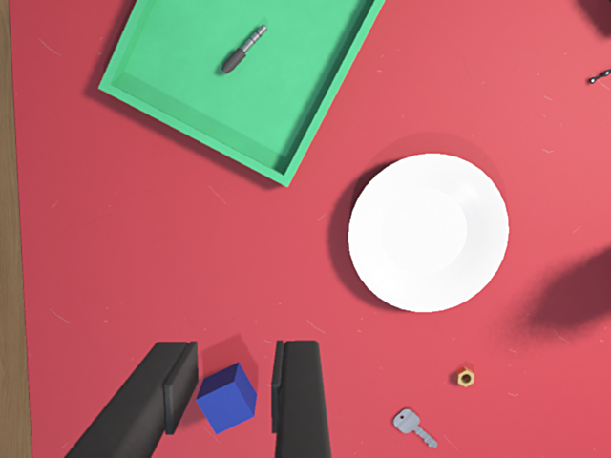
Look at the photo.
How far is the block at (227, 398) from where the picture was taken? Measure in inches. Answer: 17.4 inches
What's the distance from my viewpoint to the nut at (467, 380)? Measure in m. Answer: 0.486 metres
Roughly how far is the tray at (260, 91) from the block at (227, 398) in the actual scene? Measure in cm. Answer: 28.9 centimetres
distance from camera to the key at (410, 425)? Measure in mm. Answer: 494 millimetres
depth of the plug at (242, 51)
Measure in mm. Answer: 416 millimetres
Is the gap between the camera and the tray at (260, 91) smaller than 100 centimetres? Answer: Yep
